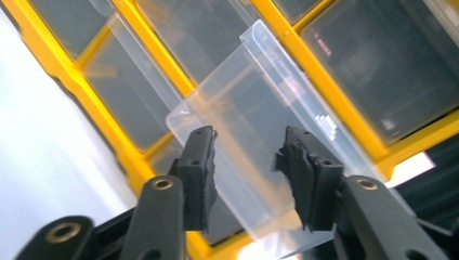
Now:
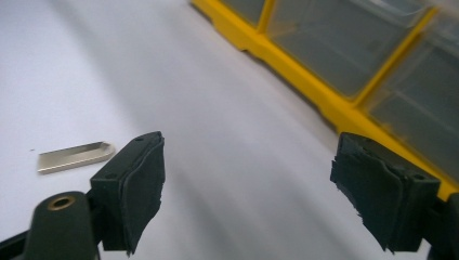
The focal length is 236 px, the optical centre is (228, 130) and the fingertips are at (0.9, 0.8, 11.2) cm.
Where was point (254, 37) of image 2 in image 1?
[69, 70]
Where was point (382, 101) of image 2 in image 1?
[166, 156]
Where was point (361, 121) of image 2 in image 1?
[144, 172]
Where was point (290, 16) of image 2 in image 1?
[114, 60]
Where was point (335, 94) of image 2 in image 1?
[130, 144]
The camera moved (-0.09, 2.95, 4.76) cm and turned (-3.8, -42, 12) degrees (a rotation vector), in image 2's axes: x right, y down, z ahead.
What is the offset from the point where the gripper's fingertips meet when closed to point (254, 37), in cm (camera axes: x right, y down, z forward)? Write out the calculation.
Same point in image 1: (69, 70)
Lens distortion: small
Corrected for the turn = (69, 70) rotated by (3.8, 42, -12) degrees = (251, 77)
Parallax in y = 77 - 37 = 40 px
Pixels from centre = 77 - 130 = -53 px
Depth = (focal length * move down - pixels from centre * move ahead) / parallax = (236 * 2.95 - (-53) * 4.76) / 40 = (696.2 - (-252.28)) / 40 = 948.48 / 40 = 23.7 cm
Right of the camera = (x - centre x) * depth / focal length = (254 - 228) * 23.7 / 236 = 2.6 cm
Down from the camera = (y - centre y) * depth / focal length = (37 - 130) * 23.7 / 236 = -9.3 cm
Offset = (right, down, depth) - fingertips = (2.6, -9.3, 23.7) - (0.9, 0.8, 11.2) = (1.7, -10.1, 12.5) cm
Between the fingers? no
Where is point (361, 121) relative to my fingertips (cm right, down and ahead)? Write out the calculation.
Same point in image 1: (144, 172)
Lens distortion: small
Corrected for the turn = (144, 172) rotated by (3.8, 42, -12) degrees = (334, 154)
Parallax in y = 154 - 121 = 33 px
Pixels from centre = 154 - 130 = 24 px
Depth = (focal length * move down - pixels from centre * move ahead) / parallax = (236 * 2.95 - 24 * 4.76) / 33 = (696.2 - 114.24) / 33 = 581.96 / 33 = 17.6 cm
Right of the camera = (x - centre x) * depth / focal length = (361 - 228) * 17.6 / 236 = 9.9 cm
Down from the camera = (y - centre y) * depth / focal length = (121 - 130) * 17.6 / 236 = -0.7 cm
Offset = (right, down, depth) - fingertips = (9.9, -0.7, 17.6) - (0.9, 0.8, 11.2) = (9.0, -1.5, 6.4) cm
Between the fingers? no
